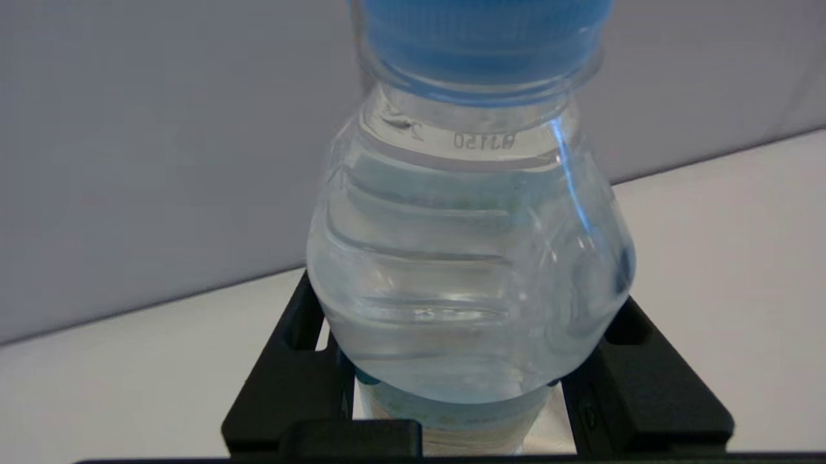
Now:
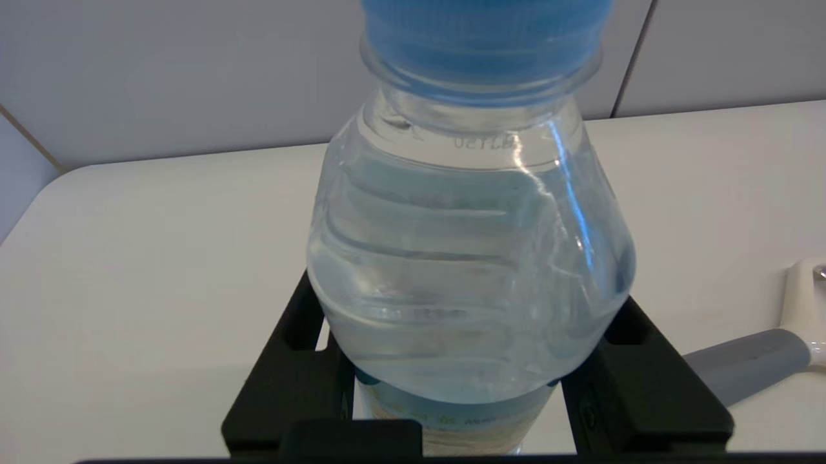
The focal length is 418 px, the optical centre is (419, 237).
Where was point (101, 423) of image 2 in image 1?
out of view
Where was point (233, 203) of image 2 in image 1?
[29, 398]
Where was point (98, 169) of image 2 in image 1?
out of view
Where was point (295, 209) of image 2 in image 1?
[95, 392]
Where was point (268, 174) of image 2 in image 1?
[72, 358]
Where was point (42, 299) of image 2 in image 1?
out of view
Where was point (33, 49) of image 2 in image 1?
out of view
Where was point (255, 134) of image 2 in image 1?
[56, 319]
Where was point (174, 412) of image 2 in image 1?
out of view
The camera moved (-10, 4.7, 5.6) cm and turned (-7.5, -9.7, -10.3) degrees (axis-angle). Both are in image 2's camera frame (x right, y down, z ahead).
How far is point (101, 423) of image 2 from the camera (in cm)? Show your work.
Match in image 1: out of view, so can't triangulate
Depth by eye ≈ 18.5 cm
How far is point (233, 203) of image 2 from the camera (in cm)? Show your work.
Match in image 1: (29, 398)
Lens distortion: small
Corrected for the turn = (29, 398) rotated by (7.5, 9.7, 10.3) degrees = (139, 267)
Parallax in x = 139 − 233 = -94 px
Pixels from centre = 139 − 419 = -280 px
Depth = (focal length × move right − pixels from centre × move ahead) ÷ parallax = (418 × (-10) − (-280) × 5.6) ÷ (-94) = (-4180 − (-1568)) ÷ (-94) = -2612 ÷ (-94) = 27.8 cm
